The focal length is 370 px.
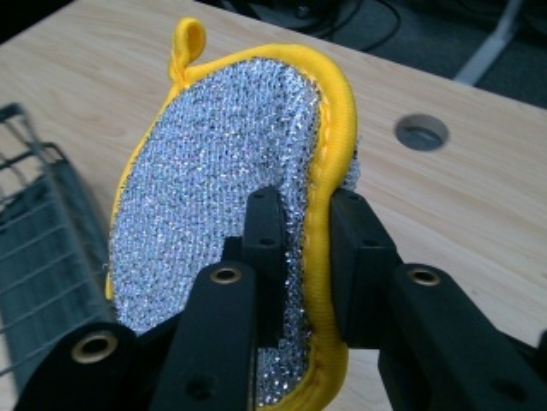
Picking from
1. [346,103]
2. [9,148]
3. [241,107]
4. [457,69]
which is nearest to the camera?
[346,103]

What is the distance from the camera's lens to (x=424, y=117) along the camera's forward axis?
0.36m

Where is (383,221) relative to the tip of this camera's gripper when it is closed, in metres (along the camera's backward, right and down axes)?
(-0.189, 0.081, 0.007)

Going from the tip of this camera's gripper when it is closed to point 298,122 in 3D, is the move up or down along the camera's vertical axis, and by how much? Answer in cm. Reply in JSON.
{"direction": "up", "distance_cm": 2.8}

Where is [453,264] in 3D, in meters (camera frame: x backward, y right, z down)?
(-0.275, 0.134, 0.044)

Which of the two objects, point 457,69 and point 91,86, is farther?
point 457,69

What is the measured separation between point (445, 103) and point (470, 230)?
0.15 m

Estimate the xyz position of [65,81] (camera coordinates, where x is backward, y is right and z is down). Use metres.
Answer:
(-0.447, -0.252, -0.150)

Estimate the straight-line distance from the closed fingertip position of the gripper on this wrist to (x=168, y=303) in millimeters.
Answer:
56

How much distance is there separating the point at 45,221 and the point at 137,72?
8.57 inches

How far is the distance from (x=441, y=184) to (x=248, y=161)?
0.25m

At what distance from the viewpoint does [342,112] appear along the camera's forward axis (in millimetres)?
97

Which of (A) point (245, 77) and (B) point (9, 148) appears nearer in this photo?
(A) point (245, 77)

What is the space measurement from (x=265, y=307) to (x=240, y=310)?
17 mm

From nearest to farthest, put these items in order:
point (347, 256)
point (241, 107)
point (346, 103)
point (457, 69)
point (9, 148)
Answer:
point (347, 256)
point (346, 103)
point (241, 107)
point (9, 148)
point (457, 69)

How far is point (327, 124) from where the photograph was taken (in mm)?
98

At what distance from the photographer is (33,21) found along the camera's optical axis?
24.47 inches

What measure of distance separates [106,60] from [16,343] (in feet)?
1.14

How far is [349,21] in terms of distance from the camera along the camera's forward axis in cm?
162.5

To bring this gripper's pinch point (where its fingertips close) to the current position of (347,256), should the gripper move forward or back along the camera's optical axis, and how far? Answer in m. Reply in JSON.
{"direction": "back", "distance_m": 0.035}

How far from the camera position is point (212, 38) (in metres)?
0.47

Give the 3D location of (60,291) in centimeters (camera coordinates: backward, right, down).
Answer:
(-28.3, -16.3, 6.6)

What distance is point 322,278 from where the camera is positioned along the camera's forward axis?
8.9 centimetres

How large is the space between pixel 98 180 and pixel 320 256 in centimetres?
31.9

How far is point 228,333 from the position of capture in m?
0.06

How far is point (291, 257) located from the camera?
0.09 meters
